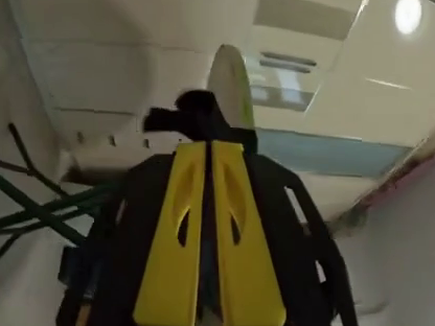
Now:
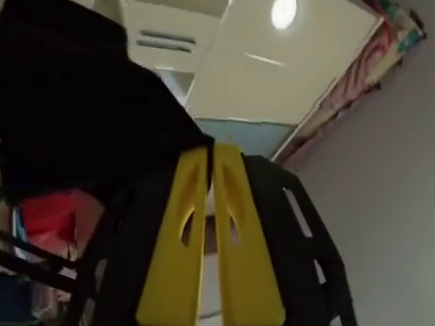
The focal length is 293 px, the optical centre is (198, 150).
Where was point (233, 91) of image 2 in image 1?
[352, 111]
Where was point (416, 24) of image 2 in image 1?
out of view
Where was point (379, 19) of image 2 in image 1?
out of view
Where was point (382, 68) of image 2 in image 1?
out of view
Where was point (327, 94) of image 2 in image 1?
out of view
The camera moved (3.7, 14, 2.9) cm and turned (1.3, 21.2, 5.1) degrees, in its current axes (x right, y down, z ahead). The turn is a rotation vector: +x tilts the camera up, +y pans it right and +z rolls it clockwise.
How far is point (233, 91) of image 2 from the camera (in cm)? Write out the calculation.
In image 1: (352, 111)
Lens distortion: too large to triangulate
Depth ≈ 202.3 cm
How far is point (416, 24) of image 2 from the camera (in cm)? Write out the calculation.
In image 1: out of view, so can't triangulate
Depth ≈ 193.1 cm
